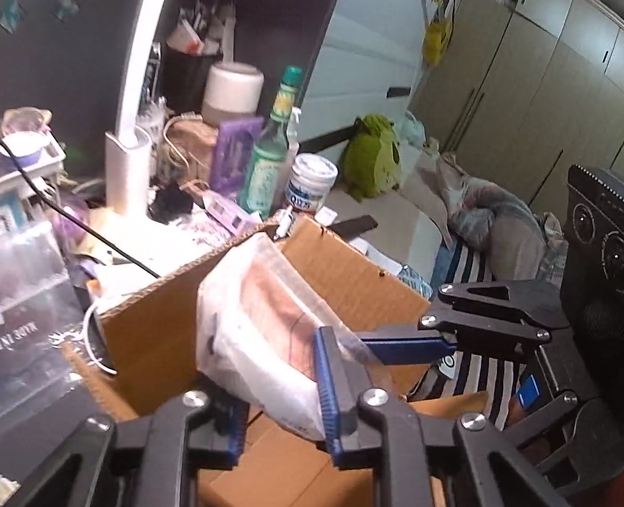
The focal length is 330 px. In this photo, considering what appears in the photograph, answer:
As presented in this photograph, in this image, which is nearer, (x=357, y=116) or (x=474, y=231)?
(x=357, y=116)

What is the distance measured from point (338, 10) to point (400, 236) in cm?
66.7

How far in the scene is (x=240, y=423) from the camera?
7.8 cm

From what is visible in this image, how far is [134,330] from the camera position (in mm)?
154

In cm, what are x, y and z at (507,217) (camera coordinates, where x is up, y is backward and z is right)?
(15.2, -122.9, 85.0)

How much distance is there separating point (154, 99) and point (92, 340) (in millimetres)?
363

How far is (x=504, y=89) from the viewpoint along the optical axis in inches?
76.41

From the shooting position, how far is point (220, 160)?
0.47 metres

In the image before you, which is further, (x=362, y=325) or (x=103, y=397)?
(x=362, y=325)

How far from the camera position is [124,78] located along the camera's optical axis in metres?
0.27

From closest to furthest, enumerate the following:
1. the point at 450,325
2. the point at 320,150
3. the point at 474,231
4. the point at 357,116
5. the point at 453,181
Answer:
the point at 450,325 < the point at 320,150 < the point at 357,116 < the point at 474,231 < the point at 453,181

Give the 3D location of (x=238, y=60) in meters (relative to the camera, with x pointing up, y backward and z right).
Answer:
(0.341, -0.493, -0.124)

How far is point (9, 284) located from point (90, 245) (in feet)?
0.45

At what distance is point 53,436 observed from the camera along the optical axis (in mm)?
189

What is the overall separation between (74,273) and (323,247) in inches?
11.62

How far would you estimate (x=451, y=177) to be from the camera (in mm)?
1489

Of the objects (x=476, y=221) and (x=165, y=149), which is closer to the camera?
(x=165, y=149)

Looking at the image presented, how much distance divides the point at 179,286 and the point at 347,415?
4.90 inches

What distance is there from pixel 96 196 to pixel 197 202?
0.16 metres

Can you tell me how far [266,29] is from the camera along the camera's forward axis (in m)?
0.44

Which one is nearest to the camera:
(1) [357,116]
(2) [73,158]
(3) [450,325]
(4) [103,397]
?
(4) [103,397]

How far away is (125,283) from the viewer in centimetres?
28.1

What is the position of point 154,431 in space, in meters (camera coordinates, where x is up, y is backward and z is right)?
(-0.044, -0.064, -0.037)
